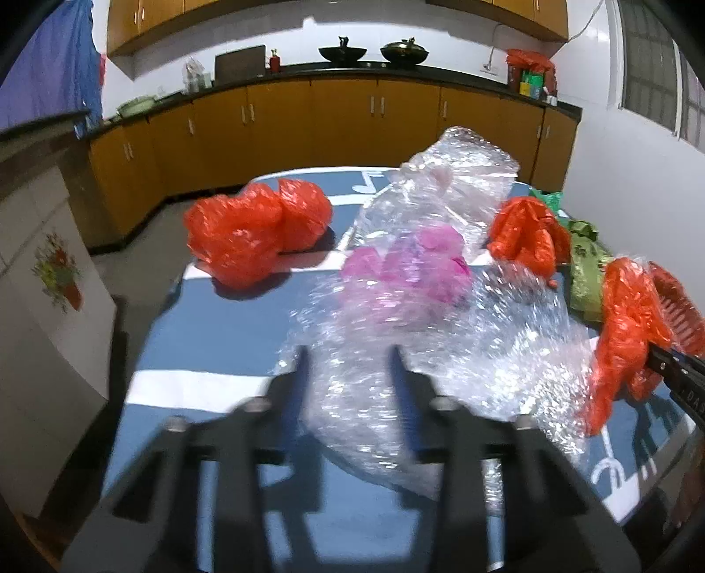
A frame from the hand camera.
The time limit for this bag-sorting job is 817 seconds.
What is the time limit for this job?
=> 817 seconds.
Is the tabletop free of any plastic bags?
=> No, it isn't.
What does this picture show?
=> A gripper's view of a blue-and-white table covered with crumpled plastic bags, in a kitchen with brown cabinets and a dark countertop.
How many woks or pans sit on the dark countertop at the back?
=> Two.
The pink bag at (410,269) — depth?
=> 17.5 centimeters
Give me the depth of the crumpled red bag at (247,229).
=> 19.3 centimeters
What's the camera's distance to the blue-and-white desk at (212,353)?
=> 16.9 centimeters
